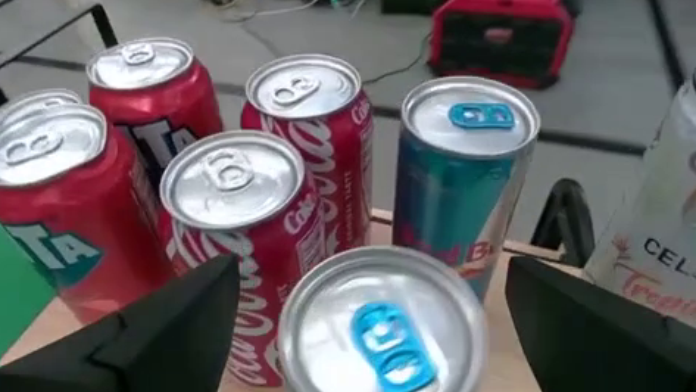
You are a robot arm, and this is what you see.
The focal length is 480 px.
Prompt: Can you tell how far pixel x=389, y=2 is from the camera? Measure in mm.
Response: 2511mm

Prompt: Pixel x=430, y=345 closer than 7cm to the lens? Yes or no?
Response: No

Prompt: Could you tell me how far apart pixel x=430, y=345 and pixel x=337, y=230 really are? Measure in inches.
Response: 5in

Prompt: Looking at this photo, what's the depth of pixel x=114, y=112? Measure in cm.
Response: 23cm

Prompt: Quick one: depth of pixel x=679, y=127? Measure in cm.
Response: 16cm

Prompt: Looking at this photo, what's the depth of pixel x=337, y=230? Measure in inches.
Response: 10in

